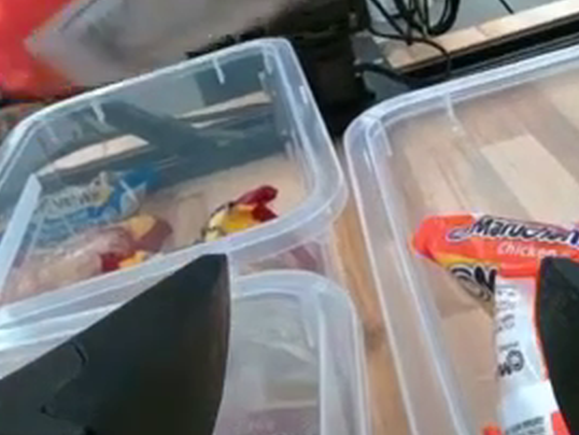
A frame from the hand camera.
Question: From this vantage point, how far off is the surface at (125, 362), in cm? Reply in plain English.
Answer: The surface at (125, 362) sits 7.0 centimetres from the camera.

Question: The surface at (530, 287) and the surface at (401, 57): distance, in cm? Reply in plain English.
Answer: A straight line from the surface at (530, 287) to the surface at (401, 57) would be 58.3 centimetres long.

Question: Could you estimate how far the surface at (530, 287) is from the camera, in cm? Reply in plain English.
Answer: From where the picture was taken, the surface at (530, 287) is about 19.6 centimetres away.

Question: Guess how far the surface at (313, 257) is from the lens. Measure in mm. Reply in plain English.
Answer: The camera sees the surface at (313, 257) at a depth of 273 millimetres.

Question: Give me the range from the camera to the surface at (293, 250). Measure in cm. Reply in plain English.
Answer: The estimated depth of the surface at (293, 250) from the camera is 27.0 centimetres.

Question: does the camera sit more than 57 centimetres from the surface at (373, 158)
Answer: no

